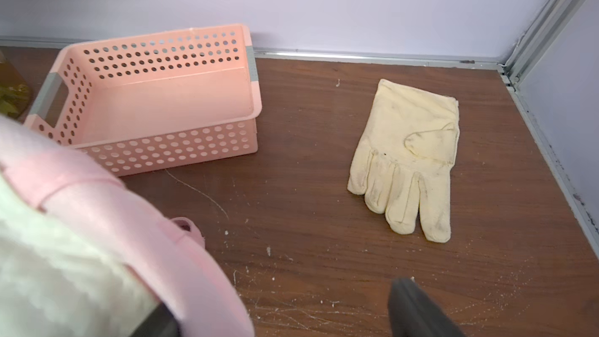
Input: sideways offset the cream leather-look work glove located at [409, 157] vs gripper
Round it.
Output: 18 centimeters right
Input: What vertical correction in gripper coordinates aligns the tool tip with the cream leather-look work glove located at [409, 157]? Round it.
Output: 13 centimeters down
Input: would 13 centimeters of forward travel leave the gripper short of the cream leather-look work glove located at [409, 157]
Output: yes
